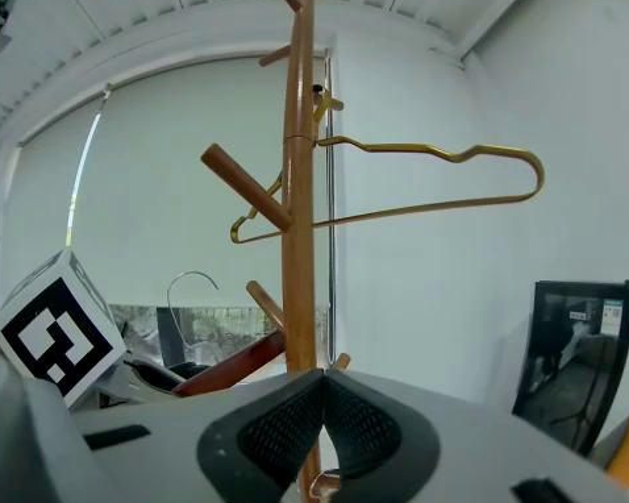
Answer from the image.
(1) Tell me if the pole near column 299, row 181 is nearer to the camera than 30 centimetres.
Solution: yes
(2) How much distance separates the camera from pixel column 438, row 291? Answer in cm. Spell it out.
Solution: seventy-eight centimetres
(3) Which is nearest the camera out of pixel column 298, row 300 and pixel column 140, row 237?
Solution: pixel column 298, row 300
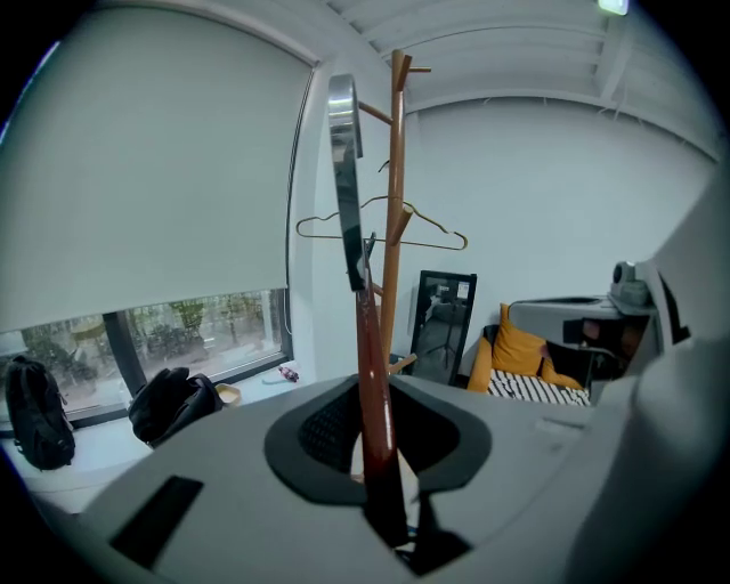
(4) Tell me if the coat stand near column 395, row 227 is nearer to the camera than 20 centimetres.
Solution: no
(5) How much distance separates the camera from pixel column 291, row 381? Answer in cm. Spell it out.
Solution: ninety centimetres
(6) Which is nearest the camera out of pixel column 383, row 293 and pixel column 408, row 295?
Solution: pixel column 383, row 293
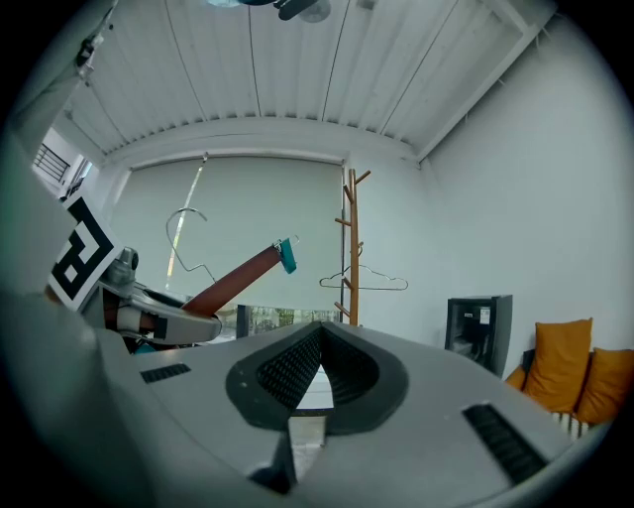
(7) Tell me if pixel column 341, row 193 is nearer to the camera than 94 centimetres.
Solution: no
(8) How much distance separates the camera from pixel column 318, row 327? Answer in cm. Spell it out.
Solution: ten centimetres
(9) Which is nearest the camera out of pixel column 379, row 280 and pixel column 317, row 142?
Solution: pixel column 379, row 280
